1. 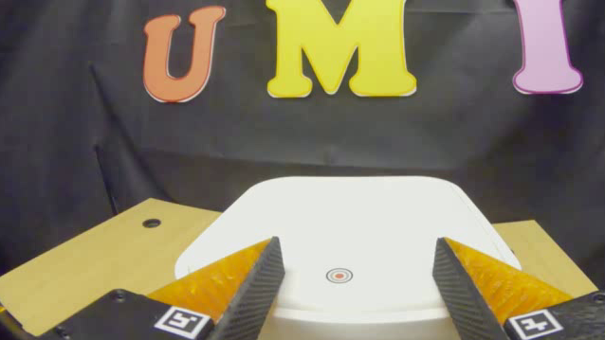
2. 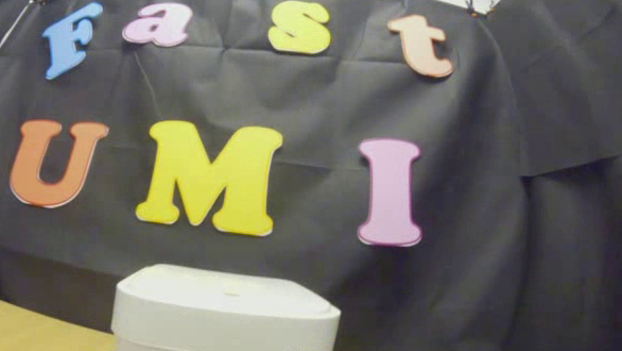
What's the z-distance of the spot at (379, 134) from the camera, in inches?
About 35.3 in.

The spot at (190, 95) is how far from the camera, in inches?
About 34.5 in.

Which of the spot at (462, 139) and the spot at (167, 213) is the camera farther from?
The spot at (462, 139).

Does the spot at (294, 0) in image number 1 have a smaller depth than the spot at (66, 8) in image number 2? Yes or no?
Yes.

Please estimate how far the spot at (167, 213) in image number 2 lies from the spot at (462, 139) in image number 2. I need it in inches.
About 33.2 in.

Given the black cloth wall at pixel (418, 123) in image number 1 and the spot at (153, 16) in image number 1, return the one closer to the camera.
The black cloth wall at pixel (418, 123) in image number 1.

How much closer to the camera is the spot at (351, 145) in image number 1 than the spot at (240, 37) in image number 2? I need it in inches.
11.4 in.

